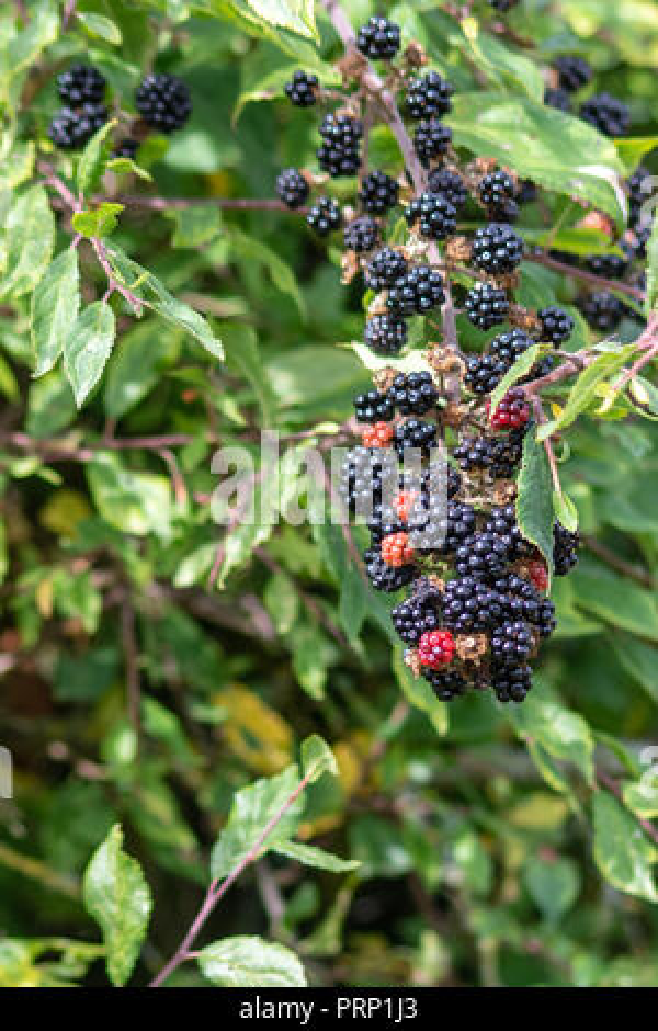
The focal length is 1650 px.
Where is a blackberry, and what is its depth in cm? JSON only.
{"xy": [417, 613], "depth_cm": 43.6}
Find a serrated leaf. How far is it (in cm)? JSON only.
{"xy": [117, 904], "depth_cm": 51.6}
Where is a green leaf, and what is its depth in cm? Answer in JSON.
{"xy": [542, 148], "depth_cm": 51.6}
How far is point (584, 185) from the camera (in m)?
0.509
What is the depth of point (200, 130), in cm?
65.1
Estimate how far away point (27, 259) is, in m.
0.508
